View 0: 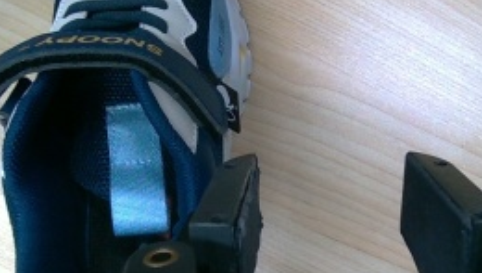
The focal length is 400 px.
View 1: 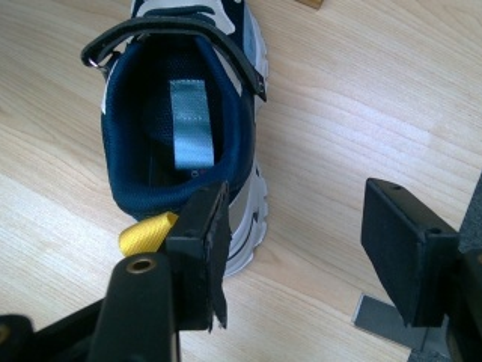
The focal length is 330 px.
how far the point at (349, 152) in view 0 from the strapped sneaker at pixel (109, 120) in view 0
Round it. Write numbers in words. Five inches
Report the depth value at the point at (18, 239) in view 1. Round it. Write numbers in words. Nine inches
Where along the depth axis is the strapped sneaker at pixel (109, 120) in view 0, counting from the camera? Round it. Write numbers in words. Seven inches
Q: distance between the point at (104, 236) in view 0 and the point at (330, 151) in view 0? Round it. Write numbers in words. Five inches
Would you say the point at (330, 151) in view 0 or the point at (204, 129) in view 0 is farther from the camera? The point at (330, 151) in view 0
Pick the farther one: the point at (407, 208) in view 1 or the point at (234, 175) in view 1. The point at (234, 175) in view 1
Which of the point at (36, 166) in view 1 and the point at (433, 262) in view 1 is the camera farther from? The point at (36, 166) in view 1
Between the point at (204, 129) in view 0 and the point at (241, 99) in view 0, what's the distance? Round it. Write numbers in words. Three inches
